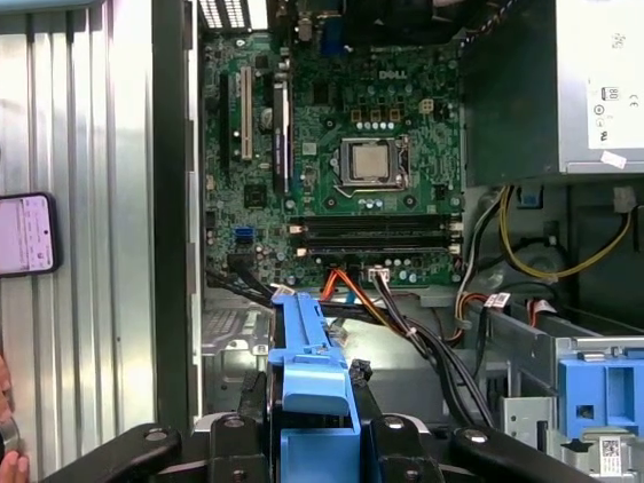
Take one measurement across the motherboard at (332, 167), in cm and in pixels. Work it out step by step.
Actual size ≈ 20.3 cm
Edges: (332, 53), (332, 267)
Size in the image = 267 - 53 = 214 px
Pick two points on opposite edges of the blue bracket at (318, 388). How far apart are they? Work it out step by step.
Actual size ≈ 1.9 cm
Edges: (283, 392), (349, 385)
Size in the image = sqrt((349 - 283)^2 + (392 - 385)^2) = 66 px
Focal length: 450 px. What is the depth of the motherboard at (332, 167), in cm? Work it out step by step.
Distance = focal length * actual size / size in the image = 450 * 20.3 / 214 = 42.7 cm
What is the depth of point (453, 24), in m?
0.341
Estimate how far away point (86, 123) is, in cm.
45.0
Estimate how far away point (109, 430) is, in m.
0.449
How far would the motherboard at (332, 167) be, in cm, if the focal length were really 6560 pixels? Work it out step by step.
Distance = focal length * actual size / size in the image = 6560 * 20.3 / 214 = 622.3 cm
